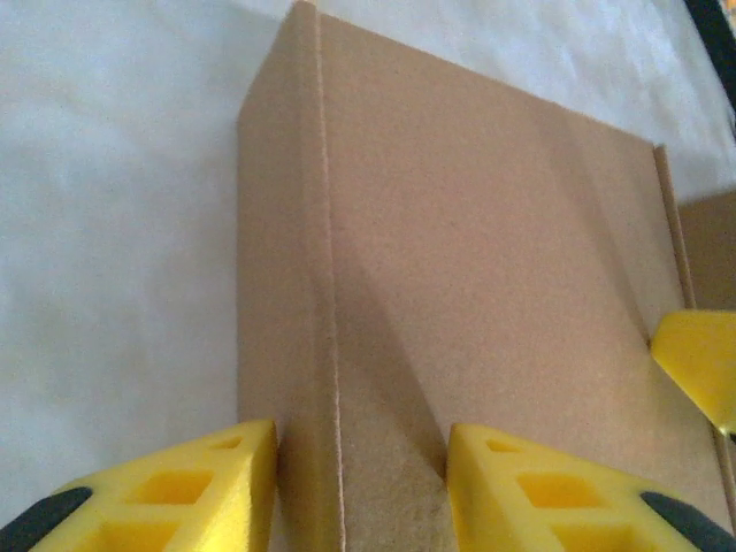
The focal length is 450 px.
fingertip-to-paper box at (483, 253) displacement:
1.1 inches right, then 1.1 inches up, then 1.3 inches forward.
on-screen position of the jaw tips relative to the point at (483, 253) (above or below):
Below.
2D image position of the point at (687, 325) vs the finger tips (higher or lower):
Higher.
